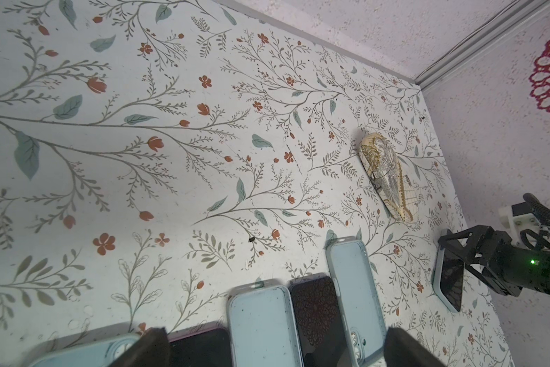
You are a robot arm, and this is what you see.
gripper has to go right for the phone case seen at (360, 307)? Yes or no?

Yes.

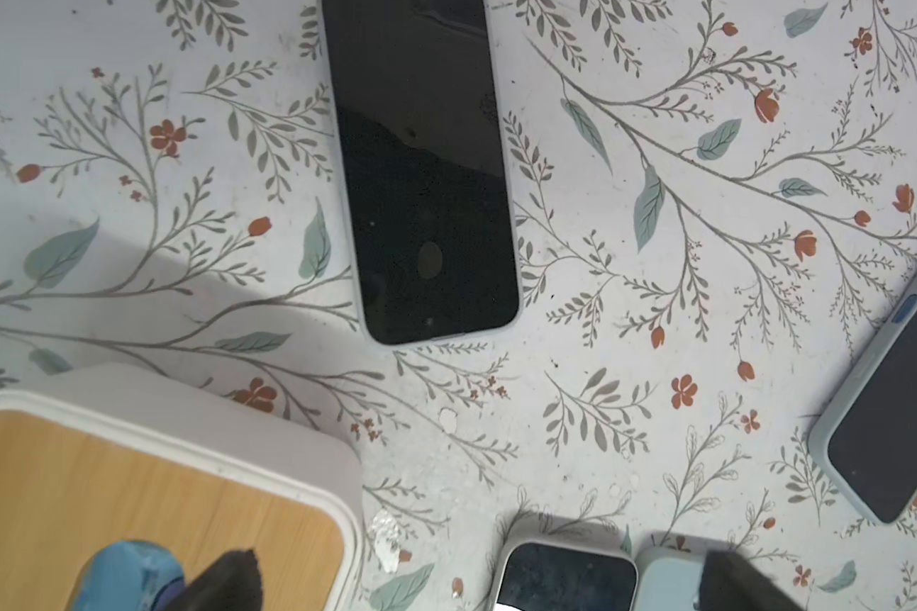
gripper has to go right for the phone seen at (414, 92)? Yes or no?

No.

